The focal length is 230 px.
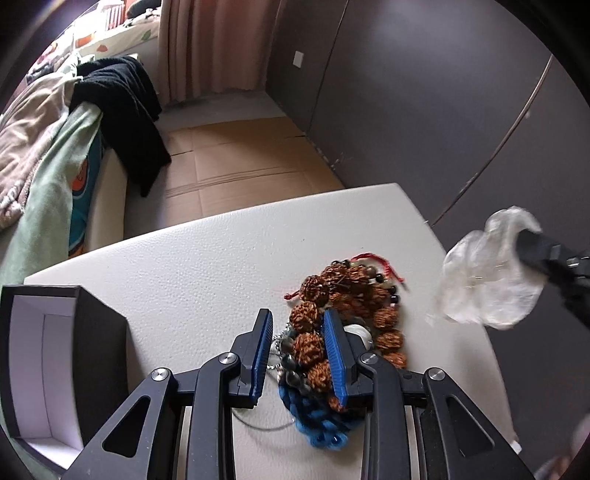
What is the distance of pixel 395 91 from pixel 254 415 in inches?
30.21

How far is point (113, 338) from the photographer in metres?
0.099

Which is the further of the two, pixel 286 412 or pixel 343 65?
pixel 343 65

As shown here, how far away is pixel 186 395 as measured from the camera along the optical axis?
6.3 cm

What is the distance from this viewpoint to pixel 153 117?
0.725 metres

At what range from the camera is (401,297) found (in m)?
0.171

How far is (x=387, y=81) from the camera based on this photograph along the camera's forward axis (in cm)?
49.9

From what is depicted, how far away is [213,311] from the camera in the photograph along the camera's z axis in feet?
0.462

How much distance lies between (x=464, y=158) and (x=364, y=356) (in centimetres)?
56.3

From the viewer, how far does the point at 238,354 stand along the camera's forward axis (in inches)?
3.29

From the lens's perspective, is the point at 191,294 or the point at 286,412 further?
the point at 191,294

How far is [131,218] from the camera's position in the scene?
64.4 cm

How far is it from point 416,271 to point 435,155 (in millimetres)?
475

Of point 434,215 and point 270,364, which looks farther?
point 434,215

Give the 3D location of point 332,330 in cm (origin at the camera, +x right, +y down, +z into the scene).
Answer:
(1.6, 3.3, 9.8)

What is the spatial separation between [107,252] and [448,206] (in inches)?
26.20

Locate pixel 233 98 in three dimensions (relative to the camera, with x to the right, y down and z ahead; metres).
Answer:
(-0.411, -1.038, 1.182)
